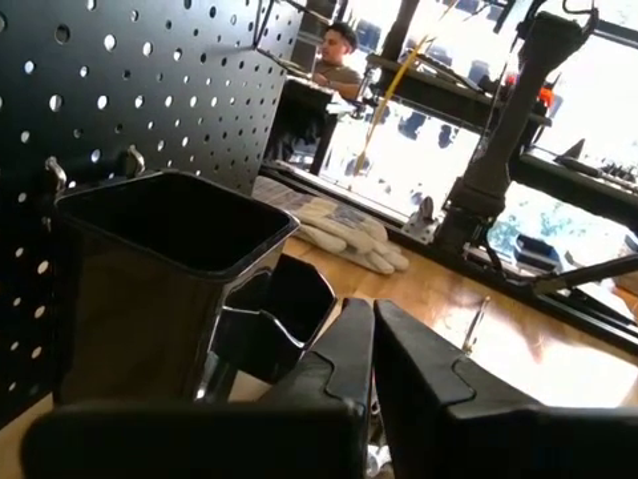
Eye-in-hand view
Question: what is distance of the spot at pixel x=152, y=308 to the camera
(in inches)
Answer: 7.2

Question: quick check: the spot at pixel x=328, y=135 or the spot at pixel x=480, y=377 closer to cam?
Answer: spot at pixel x=480, y=377

Question: What distance separates the spot at pixel x=140, y=84 from the camera? (in inches)
Answer: 8.4

Question: Which has the larger distance to the camera, the spot at pixel x=176, y=294 or the spot at pixel x=521, y=443?
Answer: spot at pixel x=176, y=294

Question: The spot at pixel x=152, y=308 from the spot at pixel x=521, y=443, distance? (in inches)
Answer: 6.7

Question: what's the real distance the spot at pixel x=480, y=377 to the spot at pixel x=140, y=84
(in inches)
Answer: 8.2

Question: Guess how far the spot at pixel x=182, y=104 is from the lens. (in inches)
Answer: 9.9

